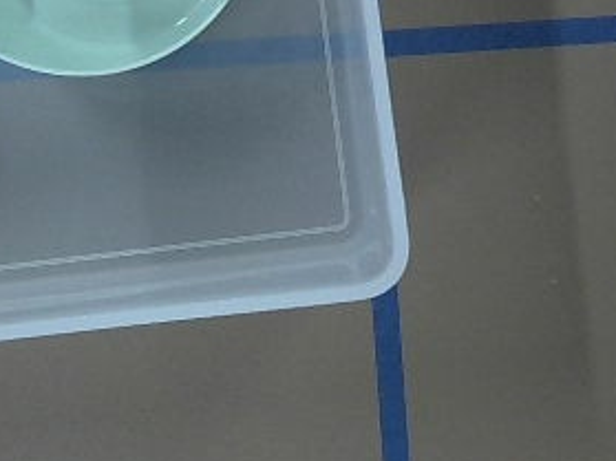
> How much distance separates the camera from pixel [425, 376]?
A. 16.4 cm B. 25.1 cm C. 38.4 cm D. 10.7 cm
C
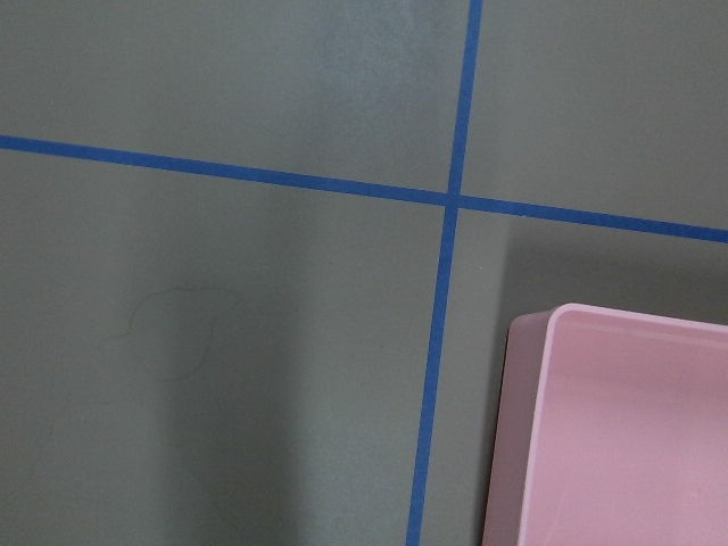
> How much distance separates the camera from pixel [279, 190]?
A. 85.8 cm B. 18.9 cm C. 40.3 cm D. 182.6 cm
C
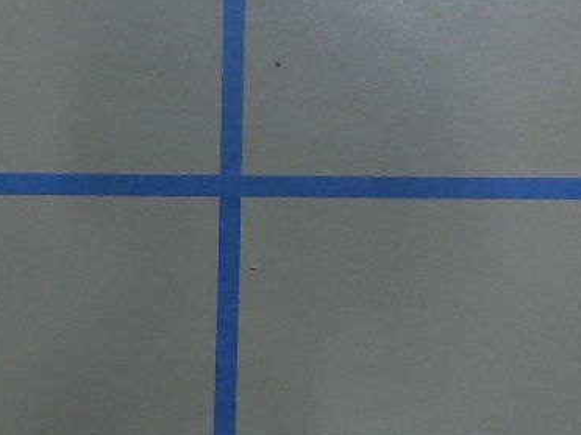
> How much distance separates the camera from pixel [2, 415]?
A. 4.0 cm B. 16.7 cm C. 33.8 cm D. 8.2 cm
C
